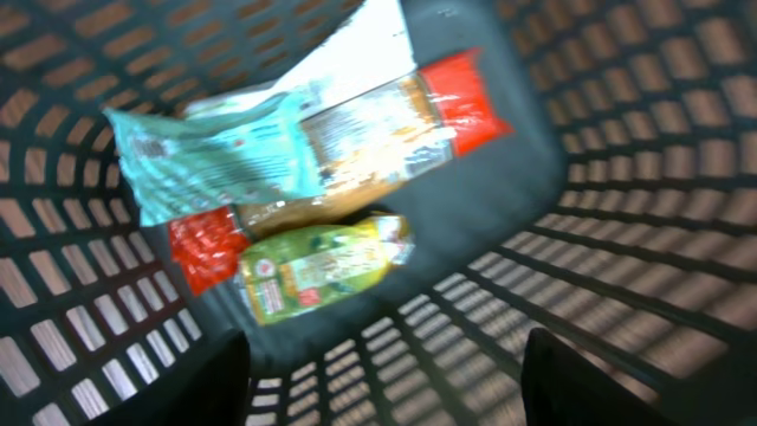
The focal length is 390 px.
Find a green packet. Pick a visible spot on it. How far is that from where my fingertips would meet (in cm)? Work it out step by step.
Where the fingertips would meet: pixel (375, 350), depth ≈ 9.5 cm
Green packet: pixel (316, 264), depth ≈ 29.3 cm
Forward = object depth - fingertip depth = 29.3 - 9.5 = 19.8 cm
Right of the fingertips ≈ -4.7 cm
Down from the fingertips ≈ 0.5 cm
Total distance = √(forward² + right² + down²) = √(19.8² + (-4.7)² + 0.5²) = 20.4 cm
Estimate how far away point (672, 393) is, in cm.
14.4
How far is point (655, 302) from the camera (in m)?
0.191
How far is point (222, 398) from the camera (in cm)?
8.2
